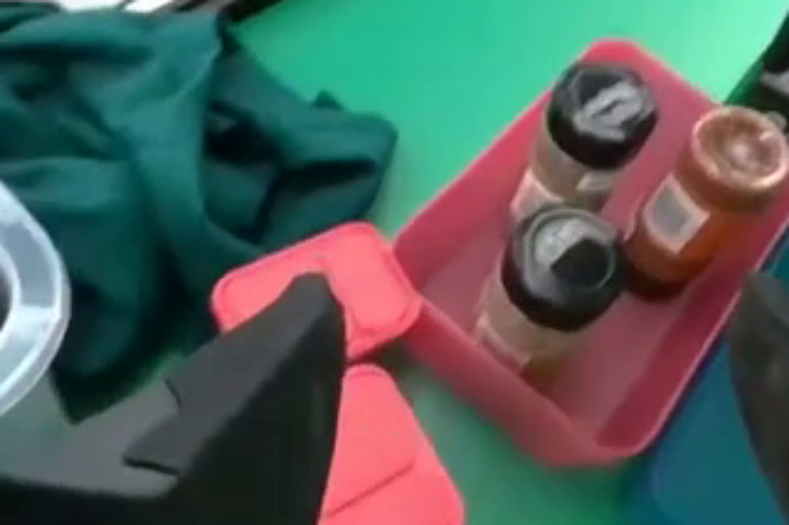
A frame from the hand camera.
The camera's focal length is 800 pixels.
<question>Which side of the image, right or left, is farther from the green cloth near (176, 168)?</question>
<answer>Right</answer>
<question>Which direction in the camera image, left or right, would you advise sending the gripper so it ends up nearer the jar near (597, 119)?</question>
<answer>Right</answer>
